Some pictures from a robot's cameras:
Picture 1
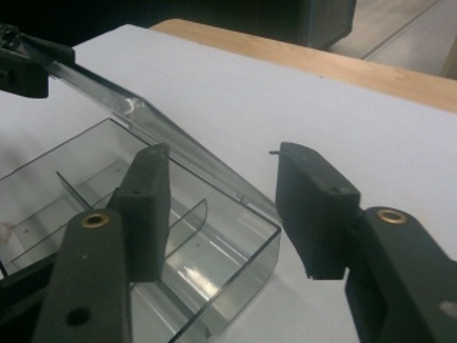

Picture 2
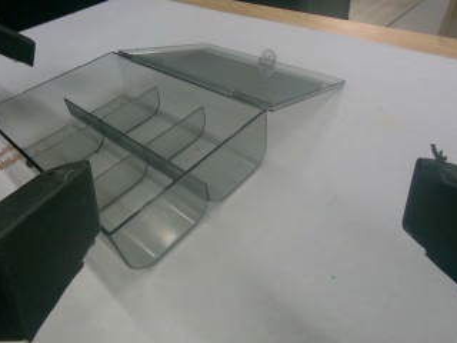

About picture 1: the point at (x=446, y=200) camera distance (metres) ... 0.233
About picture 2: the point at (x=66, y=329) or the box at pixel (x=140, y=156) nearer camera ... point at (x=66, y=329)
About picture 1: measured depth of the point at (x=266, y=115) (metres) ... 0.325
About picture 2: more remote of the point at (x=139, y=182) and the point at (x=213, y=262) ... point at (x=139, y=182)
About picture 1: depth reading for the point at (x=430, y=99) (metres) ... 0.358
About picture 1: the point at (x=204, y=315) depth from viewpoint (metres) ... 0.143
